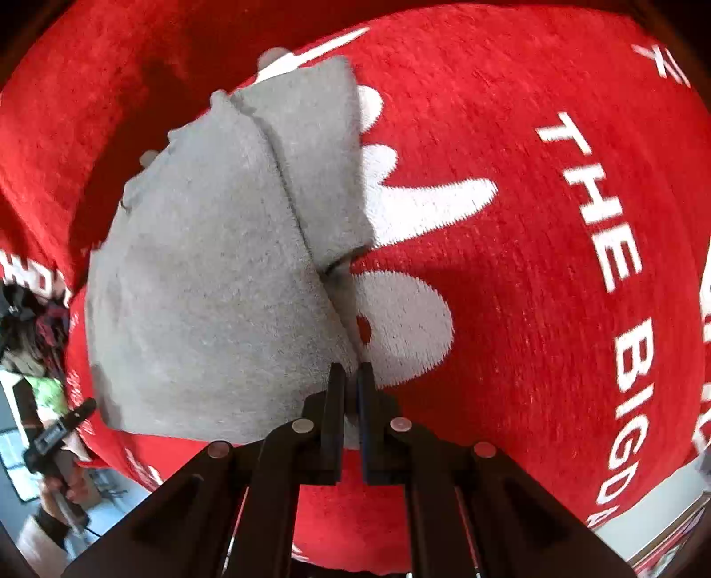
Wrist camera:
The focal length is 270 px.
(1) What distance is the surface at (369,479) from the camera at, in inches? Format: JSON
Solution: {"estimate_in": 2.6}
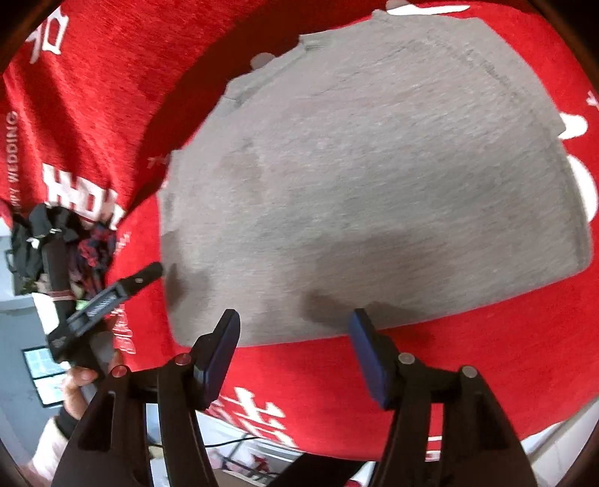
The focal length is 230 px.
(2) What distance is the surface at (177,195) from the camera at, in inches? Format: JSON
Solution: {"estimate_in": 11.8}
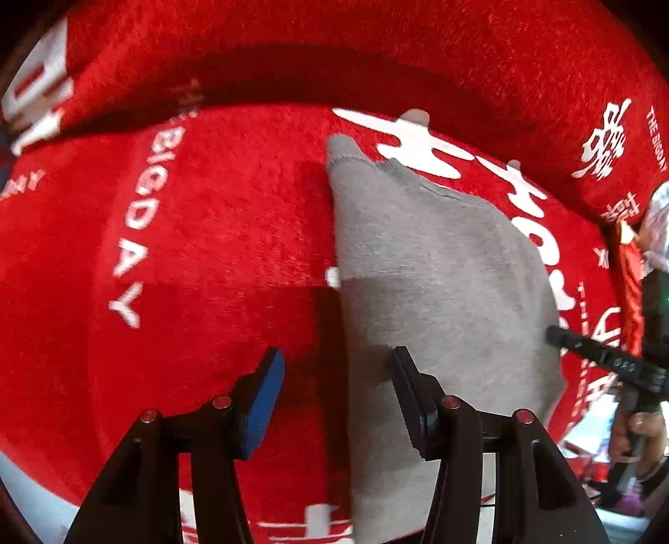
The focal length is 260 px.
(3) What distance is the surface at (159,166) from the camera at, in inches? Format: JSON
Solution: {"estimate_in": 8.1}
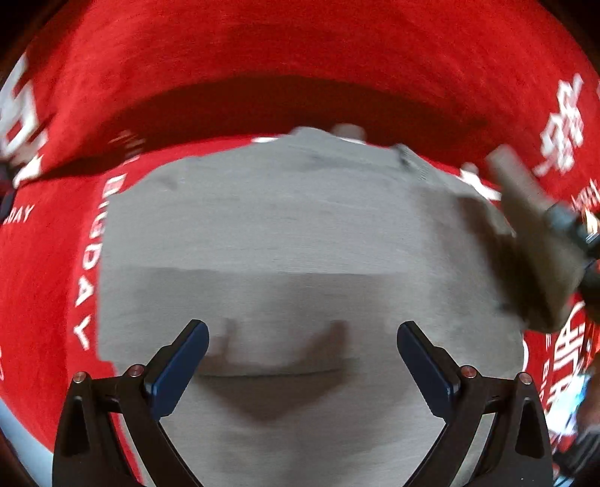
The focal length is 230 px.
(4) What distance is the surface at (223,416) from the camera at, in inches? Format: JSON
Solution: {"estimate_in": 4.9}
